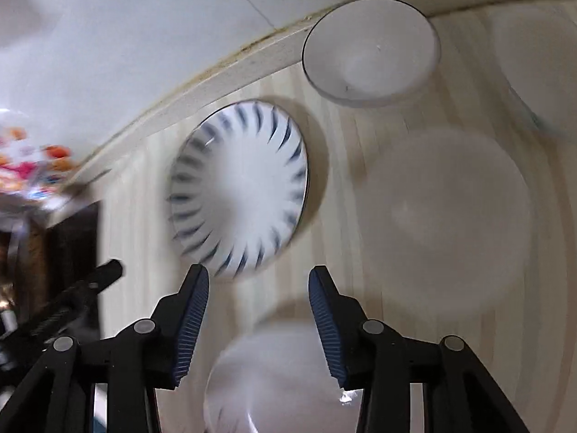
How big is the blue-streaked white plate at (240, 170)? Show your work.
True size ≈ 17.7 cm
Edges: (238, 102), (238, 274)
Apparent size = 274 - 102 = 172 px
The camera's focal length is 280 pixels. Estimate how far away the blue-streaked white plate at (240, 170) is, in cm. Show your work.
Depth = focal length · true size / apparent size = 280 · 17.7 / 172 = 28.8 cm
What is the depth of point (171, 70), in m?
0.29
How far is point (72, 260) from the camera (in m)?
0.46
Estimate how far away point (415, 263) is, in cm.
18.8
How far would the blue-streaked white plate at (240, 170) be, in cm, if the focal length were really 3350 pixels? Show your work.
Depth = focal length · true size / apparent size = 3350 · 17.7 / 172 = 344.7 cm
